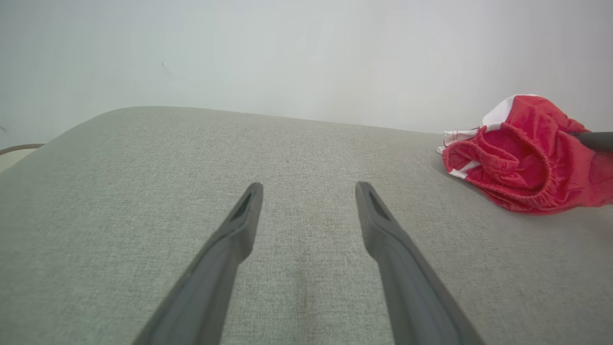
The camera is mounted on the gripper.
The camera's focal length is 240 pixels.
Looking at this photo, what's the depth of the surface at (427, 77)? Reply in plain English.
Maybe 54 cm.
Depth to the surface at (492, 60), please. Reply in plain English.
Around 52 cm.
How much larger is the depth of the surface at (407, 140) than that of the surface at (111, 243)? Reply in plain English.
The surface at (407, 140) sits 21 cm further back.
